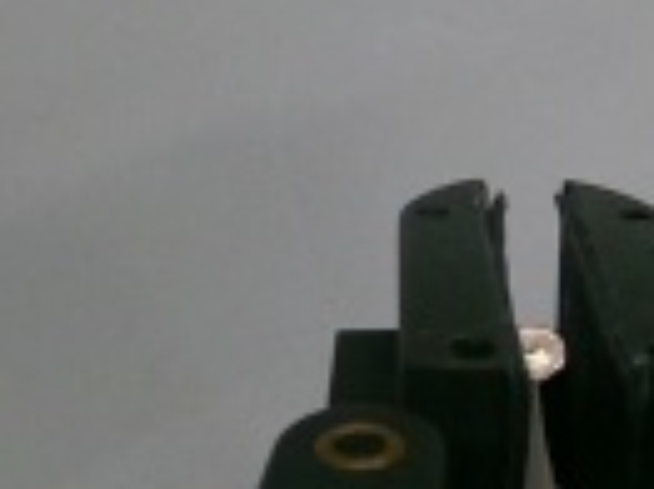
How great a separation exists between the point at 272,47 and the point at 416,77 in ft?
0.076

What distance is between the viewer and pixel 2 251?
15.2cm

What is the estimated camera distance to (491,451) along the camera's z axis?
79 millimetres

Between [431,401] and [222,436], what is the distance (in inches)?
2.76

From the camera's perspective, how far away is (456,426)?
8.0cm

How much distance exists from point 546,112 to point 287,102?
42 mm

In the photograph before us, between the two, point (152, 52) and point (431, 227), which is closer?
point (431, 227)

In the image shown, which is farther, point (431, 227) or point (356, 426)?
point (431, 227)

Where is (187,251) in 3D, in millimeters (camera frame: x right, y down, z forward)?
(-19, 1, 155)

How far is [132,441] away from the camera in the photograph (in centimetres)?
14.4

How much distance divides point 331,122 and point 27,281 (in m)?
0.050

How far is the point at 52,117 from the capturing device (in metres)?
0.161

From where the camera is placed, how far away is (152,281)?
0.501 ft

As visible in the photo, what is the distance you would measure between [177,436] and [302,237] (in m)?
0.034

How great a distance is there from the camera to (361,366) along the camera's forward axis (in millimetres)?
92

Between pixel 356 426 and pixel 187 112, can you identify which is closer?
pixel 356 426

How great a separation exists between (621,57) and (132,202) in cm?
8.4

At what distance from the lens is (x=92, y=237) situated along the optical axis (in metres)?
0.155

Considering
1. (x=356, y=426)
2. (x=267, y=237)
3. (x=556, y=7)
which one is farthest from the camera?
(x=556, y=7)

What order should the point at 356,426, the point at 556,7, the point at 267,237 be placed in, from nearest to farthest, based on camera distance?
the point at 356,426 < the point at 267,237 < the point at 556,7

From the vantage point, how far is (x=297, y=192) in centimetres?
16.1

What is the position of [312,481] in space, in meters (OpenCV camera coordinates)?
(-0.001, 0.015, 0.070)

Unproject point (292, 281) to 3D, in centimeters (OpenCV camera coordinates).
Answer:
(-0.5, 0.5, 15.5)
